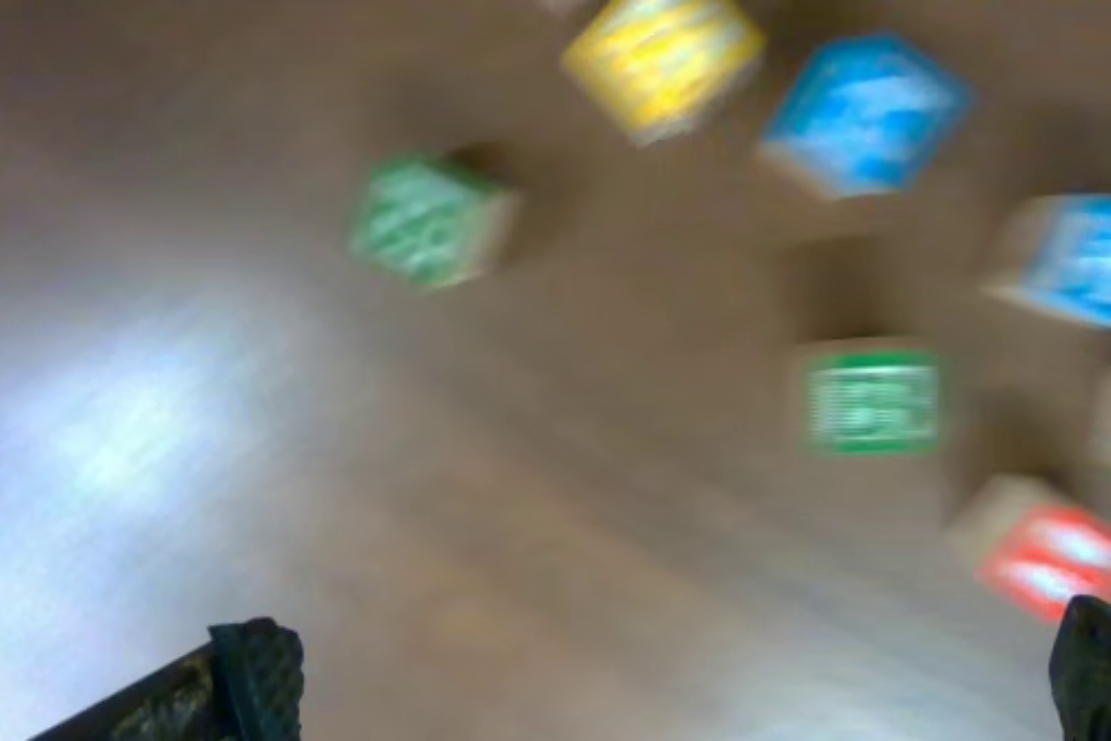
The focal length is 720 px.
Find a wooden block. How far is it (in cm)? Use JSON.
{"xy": [1045, 553], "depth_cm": 21.3}
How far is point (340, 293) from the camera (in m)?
0.250
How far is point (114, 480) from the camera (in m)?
0.275
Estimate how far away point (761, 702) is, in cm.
26.7
